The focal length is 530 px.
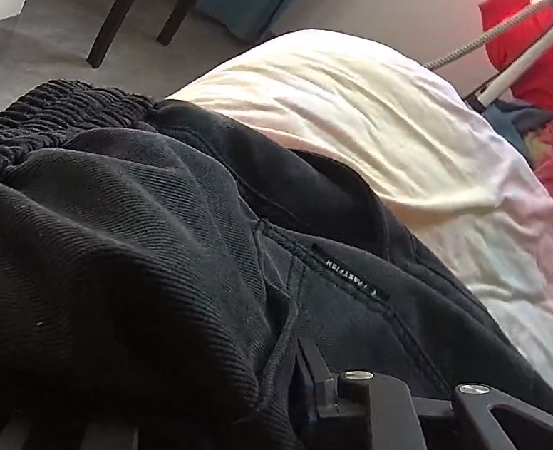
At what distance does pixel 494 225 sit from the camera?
1.831 ft

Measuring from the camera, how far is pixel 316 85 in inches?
20.15

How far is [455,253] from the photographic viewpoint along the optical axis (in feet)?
1.551

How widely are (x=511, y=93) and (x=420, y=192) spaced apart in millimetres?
1288

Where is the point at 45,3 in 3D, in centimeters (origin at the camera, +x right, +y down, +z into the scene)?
(-69.7, -68.0, 141.6)

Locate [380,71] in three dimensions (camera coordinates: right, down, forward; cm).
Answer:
(12.0, -17.5, 58.5)

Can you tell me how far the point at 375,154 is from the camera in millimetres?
465

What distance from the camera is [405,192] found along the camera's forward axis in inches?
17.92

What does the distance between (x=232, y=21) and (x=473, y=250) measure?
158.8 centimetres

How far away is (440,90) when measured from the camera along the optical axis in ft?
2.102

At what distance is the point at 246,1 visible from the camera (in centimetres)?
178.6

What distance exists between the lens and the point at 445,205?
19.24 inches

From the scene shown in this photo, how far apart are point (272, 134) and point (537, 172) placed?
4.217ft

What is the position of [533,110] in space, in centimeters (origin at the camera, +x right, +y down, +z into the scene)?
(81.1, -35.9, 151.5)

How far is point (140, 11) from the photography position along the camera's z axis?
1.671 meters

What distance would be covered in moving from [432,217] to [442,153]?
0.111m
